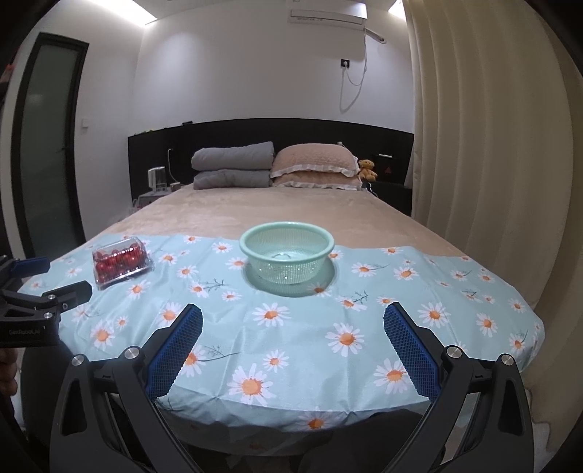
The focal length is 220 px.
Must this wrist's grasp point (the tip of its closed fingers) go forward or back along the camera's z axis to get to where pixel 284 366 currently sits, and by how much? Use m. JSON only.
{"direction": "forward", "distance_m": 0.152}

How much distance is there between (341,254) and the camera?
58.2cm

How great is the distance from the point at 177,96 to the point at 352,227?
2.23 meters

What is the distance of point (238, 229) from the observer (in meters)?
0.74

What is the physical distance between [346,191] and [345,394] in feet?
4.66

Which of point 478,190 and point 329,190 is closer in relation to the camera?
point 478,190

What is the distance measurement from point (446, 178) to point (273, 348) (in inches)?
63.23

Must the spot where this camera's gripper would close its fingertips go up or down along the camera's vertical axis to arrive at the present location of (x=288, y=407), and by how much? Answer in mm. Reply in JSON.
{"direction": "down", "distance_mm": 173}

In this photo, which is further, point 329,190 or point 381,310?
point 329,190

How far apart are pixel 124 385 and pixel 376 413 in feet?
0.96

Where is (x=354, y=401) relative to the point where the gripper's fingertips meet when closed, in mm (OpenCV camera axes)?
(81, 171, 101)

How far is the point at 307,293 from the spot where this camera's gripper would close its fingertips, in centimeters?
32.4

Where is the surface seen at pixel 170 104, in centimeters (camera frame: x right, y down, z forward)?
(-126.4, -143.4, 176.9)

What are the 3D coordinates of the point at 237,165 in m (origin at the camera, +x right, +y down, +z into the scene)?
(-0.397, -0.572, 1.565)

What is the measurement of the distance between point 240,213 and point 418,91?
1811mm

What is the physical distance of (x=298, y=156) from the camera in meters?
1.62

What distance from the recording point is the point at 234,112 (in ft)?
6.02

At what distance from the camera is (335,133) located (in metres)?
1.87

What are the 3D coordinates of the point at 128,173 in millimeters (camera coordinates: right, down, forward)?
(-1857, -786, 1983)

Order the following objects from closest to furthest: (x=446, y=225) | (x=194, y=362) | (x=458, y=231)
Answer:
(x=194, y=362), (x=458, y=231), (x=446, y=225)

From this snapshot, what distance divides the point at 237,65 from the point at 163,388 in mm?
2456

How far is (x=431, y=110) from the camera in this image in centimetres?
127.2

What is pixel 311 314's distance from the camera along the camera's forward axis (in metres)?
0.37

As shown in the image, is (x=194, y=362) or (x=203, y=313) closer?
(x=194, y=362)

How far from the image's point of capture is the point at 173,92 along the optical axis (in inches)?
67.89

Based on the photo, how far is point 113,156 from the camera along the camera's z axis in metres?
1.66

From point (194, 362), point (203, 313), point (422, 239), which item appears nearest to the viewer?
point (194, 362)
